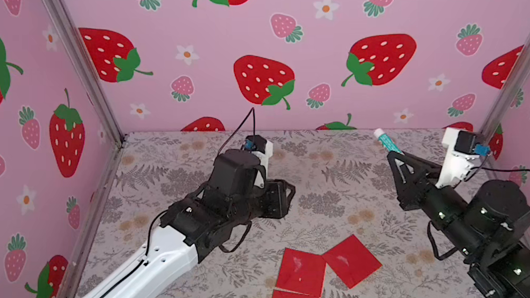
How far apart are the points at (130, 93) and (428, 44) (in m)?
0.849
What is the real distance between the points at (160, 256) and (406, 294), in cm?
63.8
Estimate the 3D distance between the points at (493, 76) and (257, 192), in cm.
84.8
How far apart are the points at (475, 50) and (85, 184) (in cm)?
118.1
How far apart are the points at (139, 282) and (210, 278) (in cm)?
48.3
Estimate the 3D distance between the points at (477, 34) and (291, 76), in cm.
50.2
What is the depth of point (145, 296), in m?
0.478
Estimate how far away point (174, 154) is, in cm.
119.5
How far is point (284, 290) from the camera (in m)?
0.916
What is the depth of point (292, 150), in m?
1.205
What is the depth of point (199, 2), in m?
0.947
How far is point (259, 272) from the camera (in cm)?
94.6
